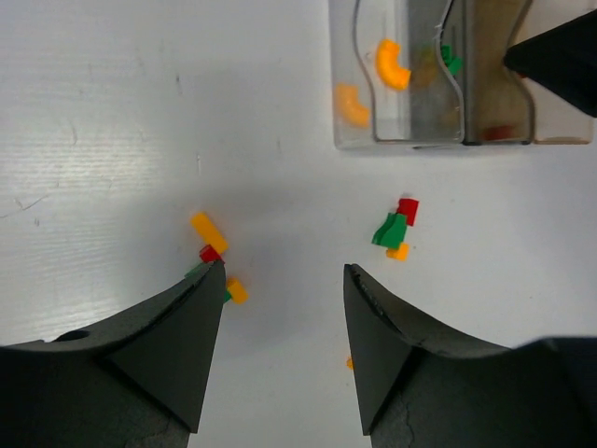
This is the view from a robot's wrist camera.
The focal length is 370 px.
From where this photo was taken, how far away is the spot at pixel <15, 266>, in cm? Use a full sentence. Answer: From the viewpoint of this photo, the spot at pixel <15, 266> is 23.2 cm away.
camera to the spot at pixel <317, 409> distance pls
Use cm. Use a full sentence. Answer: The distance between the lens and the spot at pixel <317, 409> is 32.6 cm.
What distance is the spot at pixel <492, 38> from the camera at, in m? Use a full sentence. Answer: From the lens, the spot at pixel <492, 38> is about 0.332 m away.
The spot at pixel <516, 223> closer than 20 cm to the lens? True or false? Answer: False
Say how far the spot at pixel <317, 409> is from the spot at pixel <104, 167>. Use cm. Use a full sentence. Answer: The vector from the spot at pixel <317, 409> to the spot at pixel <104, 167> has a length of 26.5 cm.
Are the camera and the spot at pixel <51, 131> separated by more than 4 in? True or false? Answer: True
